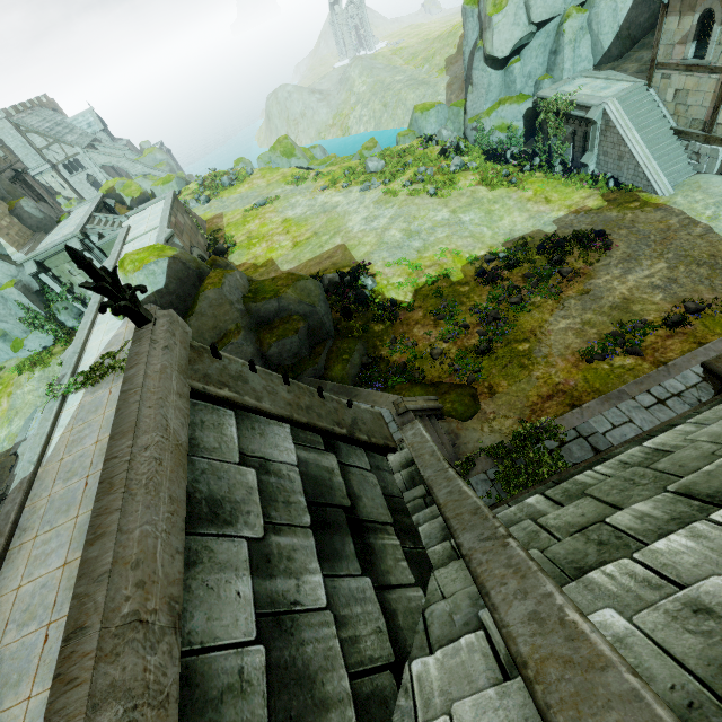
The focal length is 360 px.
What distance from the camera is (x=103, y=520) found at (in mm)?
2191

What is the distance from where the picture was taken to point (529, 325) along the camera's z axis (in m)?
16.5

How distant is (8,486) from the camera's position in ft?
63.1

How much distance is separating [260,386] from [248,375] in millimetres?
191

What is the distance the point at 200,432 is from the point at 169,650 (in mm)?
1678

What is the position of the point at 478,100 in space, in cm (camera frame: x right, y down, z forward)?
(893, -1970, 2734)

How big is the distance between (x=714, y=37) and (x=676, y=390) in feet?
56.5

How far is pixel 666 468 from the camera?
13.0 ft

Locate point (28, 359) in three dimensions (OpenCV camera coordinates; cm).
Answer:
(-2423, -12, 2633)

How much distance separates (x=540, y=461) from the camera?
11.4 meters

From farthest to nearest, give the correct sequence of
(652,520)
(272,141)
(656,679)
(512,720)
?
(272,141), (652,520), (512,720), (656,679)

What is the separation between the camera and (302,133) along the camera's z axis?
6862 centimetres

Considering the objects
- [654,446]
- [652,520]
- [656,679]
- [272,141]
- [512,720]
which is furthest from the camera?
[272,141]

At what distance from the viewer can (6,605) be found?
8.91m

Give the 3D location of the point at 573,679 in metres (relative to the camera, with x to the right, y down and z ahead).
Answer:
(1.27, 1.90, 2.15)

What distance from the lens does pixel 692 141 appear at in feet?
61.7

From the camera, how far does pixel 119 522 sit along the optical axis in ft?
7.10

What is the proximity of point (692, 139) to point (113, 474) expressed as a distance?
27894mm

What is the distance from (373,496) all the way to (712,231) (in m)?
21.4

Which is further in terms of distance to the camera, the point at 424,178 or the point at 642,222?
the point at 424,178

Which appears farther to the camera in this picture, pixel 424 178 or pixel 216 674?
pixel 424 178

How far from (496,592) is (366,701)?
1.34 meters

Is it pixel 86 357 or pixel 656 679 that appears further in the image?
pixel 86 357
